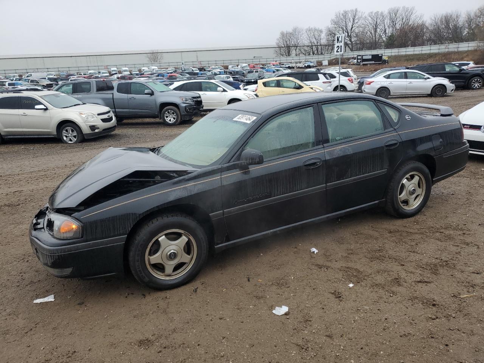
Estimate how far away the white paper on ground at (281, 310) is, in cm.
322.9
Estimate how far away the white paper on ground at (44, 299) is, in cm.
358.4
